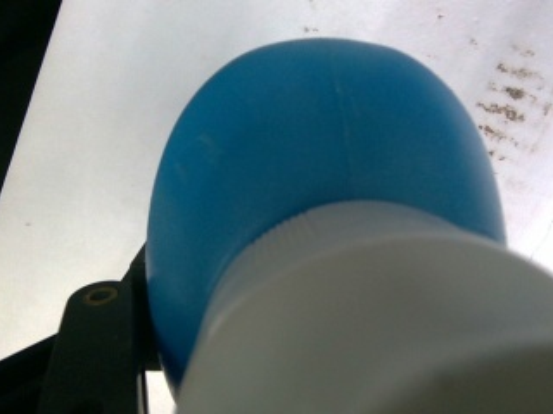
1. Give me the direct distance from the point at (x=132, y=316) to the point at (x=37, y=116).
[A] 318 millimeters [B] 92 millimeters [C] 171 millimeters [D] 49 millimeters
C
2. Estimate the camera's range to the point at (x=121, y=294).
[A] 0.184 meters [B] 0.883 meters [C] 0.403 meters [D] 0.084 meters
D
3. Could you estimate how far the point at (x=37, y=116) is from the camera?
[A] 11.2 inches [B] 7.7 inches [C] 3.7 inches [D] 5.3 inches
B
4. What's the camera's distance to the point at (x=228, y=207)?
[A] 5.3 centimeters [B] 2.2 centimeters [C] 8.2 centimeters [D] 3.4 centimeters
C
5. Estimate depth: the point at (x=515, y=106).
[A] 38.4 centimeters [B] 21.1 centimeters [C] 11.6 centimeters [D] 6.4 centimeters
B
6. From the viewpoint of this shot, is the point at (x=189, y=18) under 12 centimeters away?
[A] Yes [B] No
B
